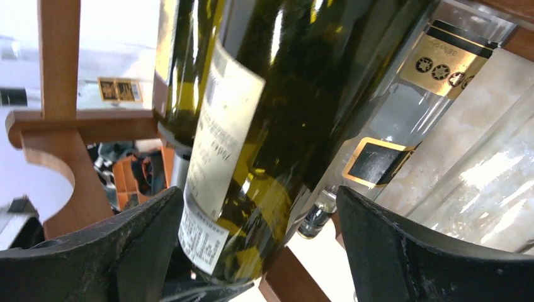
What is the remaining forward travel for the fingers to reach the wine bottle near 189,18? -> 8.1 centimetres
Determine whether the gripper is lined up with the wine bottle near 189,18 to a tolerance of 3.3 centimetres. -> no
